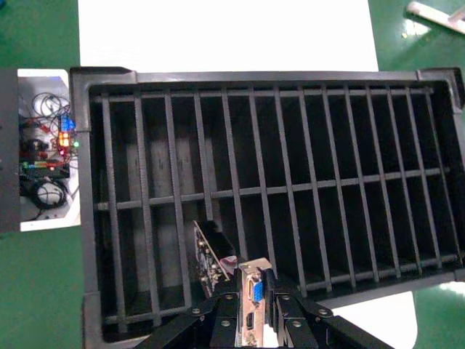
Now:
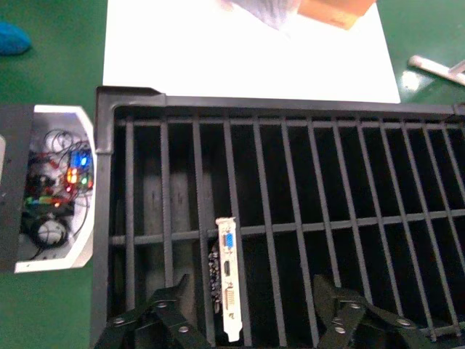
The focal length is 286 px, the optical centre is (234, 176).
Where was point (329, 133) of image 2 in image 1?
[295, 102]
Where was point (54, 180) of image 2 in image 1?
[47, 144]
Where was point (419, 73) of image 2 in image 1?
[417, 20]
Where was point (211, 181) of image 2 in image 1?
[189, 147]
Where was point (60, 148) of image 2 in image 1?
[49, 112]
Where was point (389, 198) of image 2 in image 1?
[349, 162]
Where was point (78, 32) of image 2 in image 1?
out of view
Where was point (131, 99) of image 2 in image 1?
[104, 78]
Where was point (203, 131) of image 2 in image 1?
[176, 104]
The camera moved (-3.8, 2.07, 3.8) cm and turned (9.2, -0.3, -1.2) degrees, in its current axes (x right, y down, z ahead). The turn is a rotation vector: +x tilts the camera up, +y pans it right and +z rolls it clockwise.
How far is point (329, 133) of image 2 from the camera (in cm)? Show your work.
Match in image 1: (295, 102)
Lens distortion: small
With the camera's turn undone = (295, 102) rotated by (-9.2, 0.3, 1.2) degrees = (296, 151)
Shift in x = 296 - 329 = -33 px
Pixels from centre = 296 - 234 = 62 px
Depth = (focal length * move right - pixels from centre * move ahead) / shift = (286 * (-3.8) - 62 * 3.8) / (-33) = (-1086.8 - 235.6) / (-33) = -1322.4 / (-33) = 40.1 cm
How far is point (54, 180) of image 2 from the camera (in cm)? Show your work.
Match in image 1: (47, 144)
Lens distortion: small
With the camera's turn undone = (47, 144) rotated by (-9.2, 0.3, 1.2) degrees = (50, 186)
Shift in y = 186 - 180 = 6 px, too small to triangulate
Estimated depth: about 96.4 cm
